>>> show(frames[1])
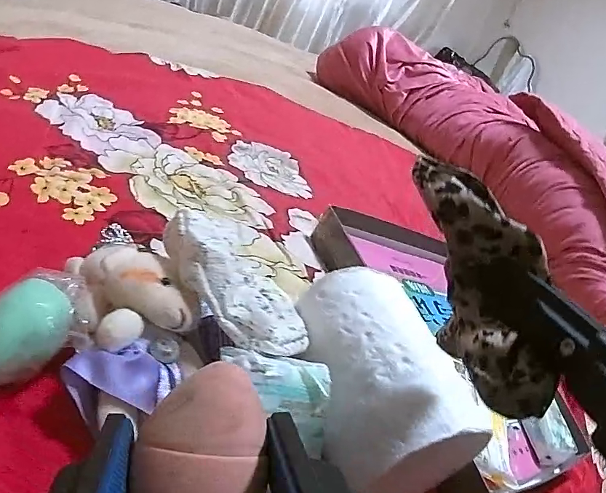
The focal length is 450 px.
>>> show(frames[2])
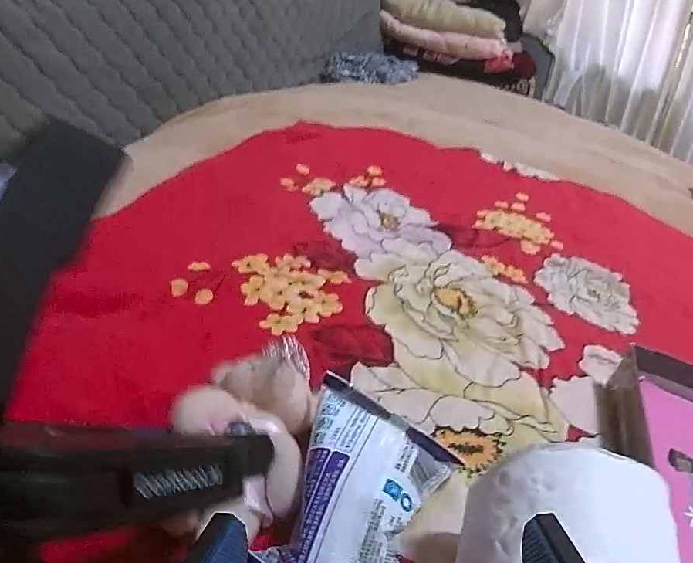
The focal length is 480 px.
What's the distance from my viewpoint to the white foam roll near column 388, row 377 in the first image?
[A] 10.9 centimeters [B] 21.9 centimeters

B

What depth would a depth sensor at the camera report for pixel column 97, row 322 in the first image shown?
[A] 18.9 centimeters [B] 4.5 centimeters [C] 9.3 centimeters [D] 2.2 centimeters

A

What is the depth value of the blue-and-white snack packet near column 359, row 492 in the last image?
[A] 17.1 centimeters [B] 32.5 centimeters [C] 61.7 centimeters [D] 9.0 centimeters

A

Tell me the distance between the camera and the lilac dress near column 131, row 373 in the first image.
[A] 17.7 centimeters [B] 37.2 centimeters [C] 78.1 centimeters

A

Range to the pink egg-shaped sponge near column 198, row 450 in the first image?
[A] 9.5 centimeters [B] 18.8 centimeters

A

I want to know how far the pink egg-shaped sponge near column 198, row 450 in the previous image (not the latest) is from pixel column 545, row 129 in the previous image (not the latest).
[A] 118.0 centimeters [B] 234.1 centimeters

A

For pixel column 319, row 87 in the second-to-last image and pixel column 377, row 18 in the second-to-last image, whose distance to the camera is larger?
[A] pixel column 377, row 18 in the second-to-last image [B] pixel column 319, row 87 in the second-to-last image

A

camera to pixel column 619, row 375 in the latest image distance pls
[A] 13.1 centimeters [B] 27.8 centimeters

B

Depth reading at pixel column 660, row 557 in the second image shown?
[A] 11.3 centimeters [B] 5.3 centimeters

A

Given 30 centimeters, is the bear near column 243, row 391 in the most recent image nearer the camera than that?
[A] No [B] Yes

B

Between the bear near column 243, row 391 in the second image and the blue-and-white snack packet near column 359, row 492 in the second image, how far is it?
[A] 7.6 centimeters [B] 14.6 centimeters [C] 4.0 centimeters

A

